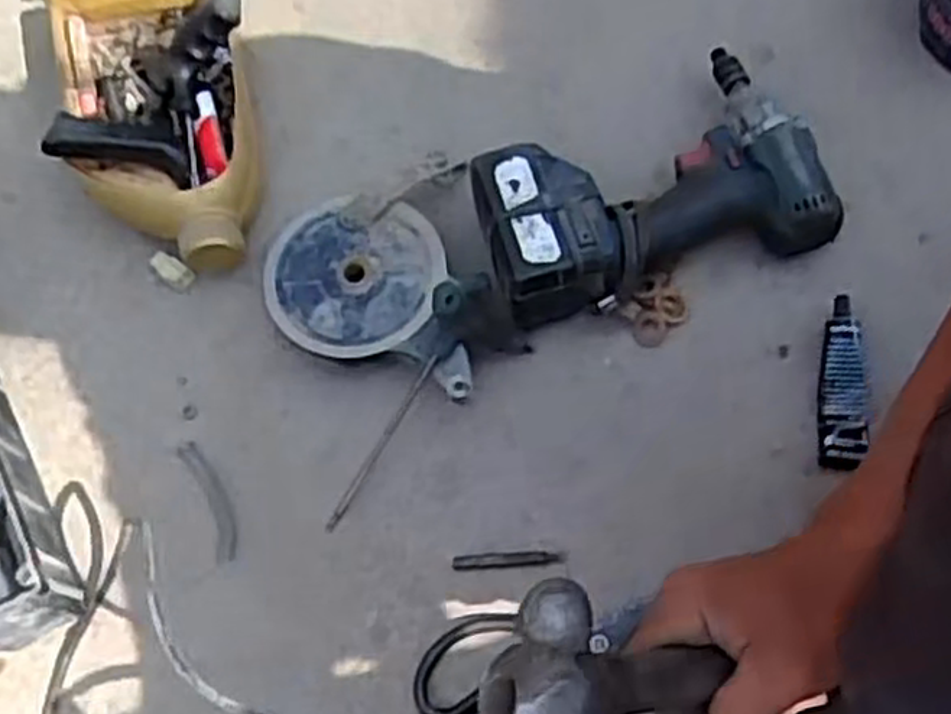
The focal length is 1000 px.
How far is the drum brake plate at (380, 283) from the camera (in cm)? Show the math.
Edge pixels: (447, 163), (448, 399)
Actual size ≈ 16.5 cm
Size in pixels = √((448 - 447)² + (399 - 163)²) = 236 px
Depth = focal length · actual size / size in pixels = 1000 · 16.5 / 236 = 69.9 cm
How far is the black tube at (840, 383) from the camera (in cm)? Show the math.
Edge pixels: (844, 294), (843, 472)
Actual size ≈ 12.2 cm
Size in pixels = √((844 - 843)² + (472 - 294)²) = 178 px
Depth = focal length · actual size / size in pixels = 1000 · 12.2 / 178 = 68.5 cm
